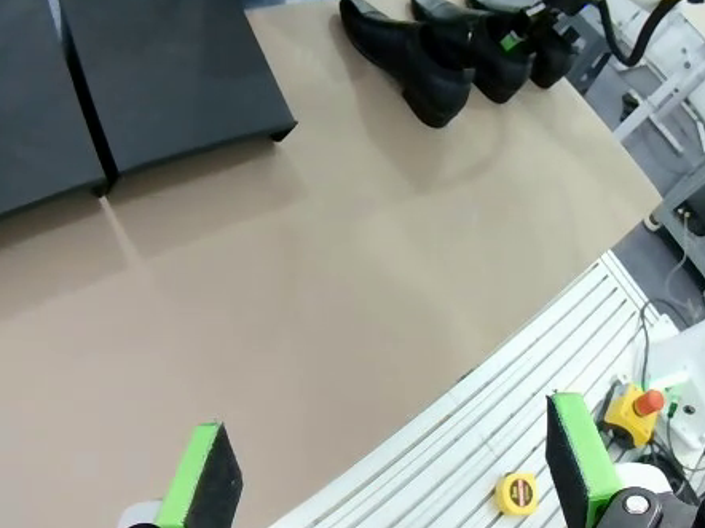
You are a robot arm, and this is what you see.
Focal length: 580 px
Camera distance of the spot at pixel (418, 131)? 32 inches
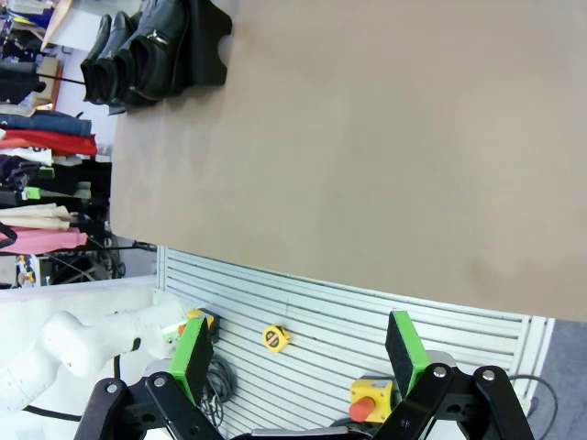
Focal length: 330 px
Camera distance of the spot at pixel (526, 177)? 13 inches
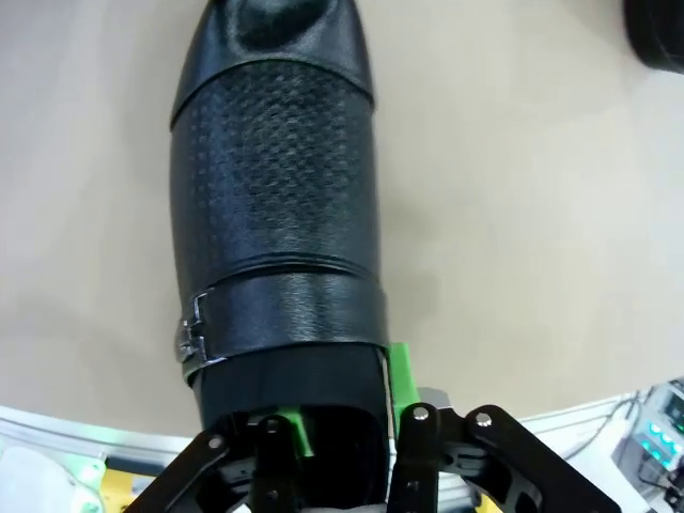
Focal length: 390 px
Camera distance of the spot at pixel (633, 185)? 9 inches
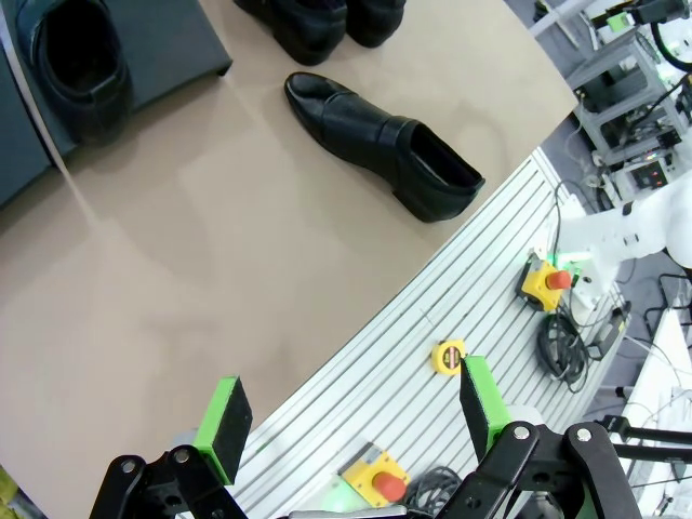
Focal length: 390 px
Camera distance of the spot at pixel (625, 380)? 79 inches
